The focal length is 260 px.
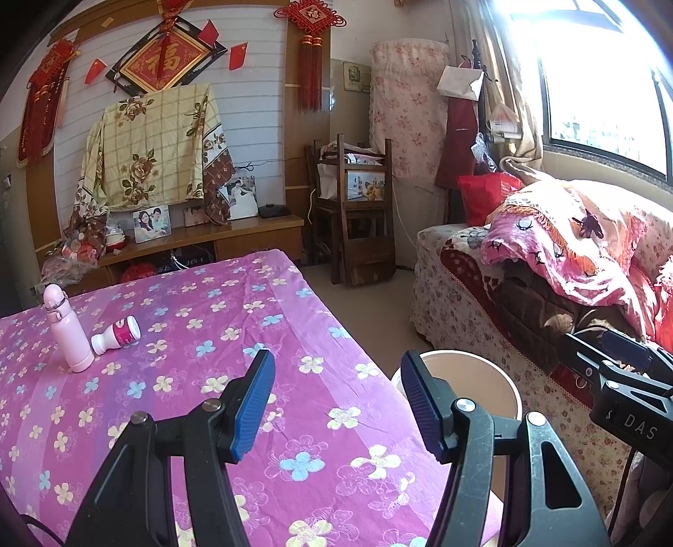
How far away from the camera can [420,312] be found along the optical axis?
1.05 meters

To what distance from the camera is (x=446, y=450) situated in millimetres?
61

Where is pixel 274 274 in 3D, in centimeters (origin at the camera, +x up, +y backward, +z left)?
(4.0, -66.6, 16.2)

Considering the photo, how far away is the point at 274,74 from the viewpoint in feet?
4.16

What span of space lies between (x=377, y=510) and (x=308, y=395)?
17.5cm

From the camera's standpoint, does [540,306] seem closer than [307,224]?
Yes

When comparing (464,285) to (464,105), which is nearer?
(464,285)

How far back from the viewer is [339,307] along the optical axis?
4.516 feet

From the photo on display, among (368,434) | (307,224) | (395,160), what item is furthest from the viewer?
(307,224)

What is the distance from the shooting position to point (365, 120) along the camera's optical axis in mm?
1691

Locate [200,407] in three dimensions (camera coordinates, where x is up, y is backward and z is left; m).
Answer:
(-0.040, -0.071, 0.046)

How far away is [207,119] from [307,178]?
2.691ft

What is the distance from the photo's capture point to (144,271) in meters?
1.18

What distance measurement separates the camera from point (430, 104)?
128.0 centimetres

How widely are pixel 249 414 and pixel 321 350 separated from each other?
327mm

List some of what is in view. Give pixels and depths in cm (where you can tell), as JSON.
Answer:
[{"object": "wooden chair", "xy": [358, 219], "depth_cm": 157.2}, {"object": "purple flowered table", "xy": [253, 320], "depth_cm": 47.4}, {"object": "upright pink flask", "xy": [65, 328]}, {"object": "low cabinet", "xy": [202, 244], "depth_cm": 137.4}]

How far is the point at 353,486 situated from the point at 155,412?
0.27 m

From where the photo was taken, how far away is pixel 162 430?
0.06 meters
